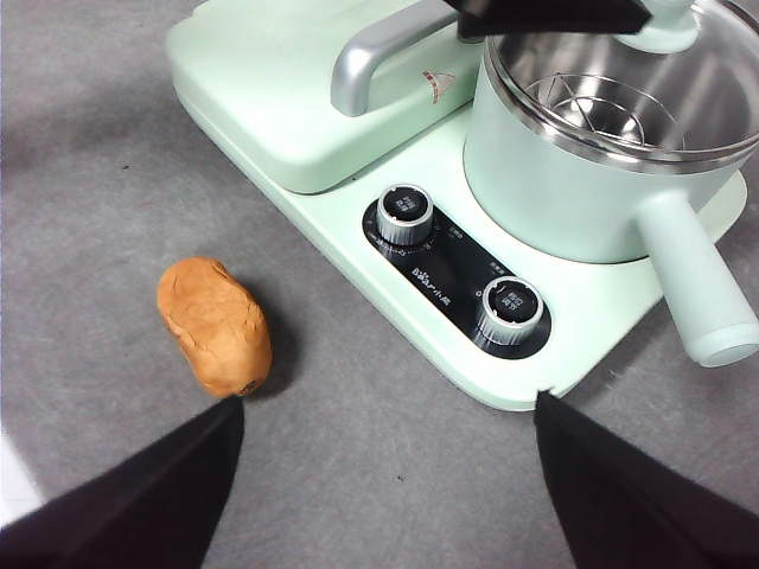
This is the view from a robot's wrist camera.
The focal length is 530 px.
Query: Assuming camera axes x right, y down, z forward, what's the position vector of the lid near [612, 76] with respect to the gripper fingertips, in inches?
Result: 5.4, -6.2, 8.4
Query: Can you work out the 3D position of the potato relative to the camera? Please use x right, y down, z forward and give the numbers in inches.
Result: -3.9, 0.8, 12.0
Query: camera frame (x right, y down, z forward): where is the pot handle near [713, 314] relative to the fingertip point, in inches?
Result: 5.5, -0.6, 4.4
